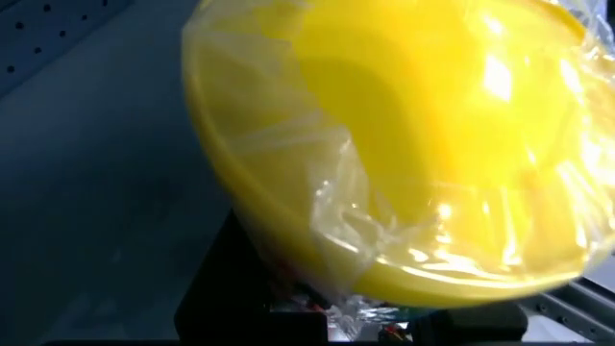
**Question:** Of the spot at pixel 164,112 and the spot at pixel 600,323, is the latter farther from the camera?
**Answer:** Yes.

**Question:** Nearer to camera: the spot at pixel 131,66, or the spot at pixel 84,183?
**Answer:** The spot at pixel 84,183.

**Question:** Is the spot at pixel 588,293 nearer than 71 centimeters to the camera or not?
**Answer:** Yes.

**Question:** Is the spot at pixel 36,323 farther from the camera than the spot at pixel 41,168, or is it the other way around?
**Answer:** The spot at pixel 41,168.

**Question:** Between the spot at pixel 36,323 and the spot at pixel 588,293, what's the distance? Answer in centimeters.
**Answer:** 53 centimeters.

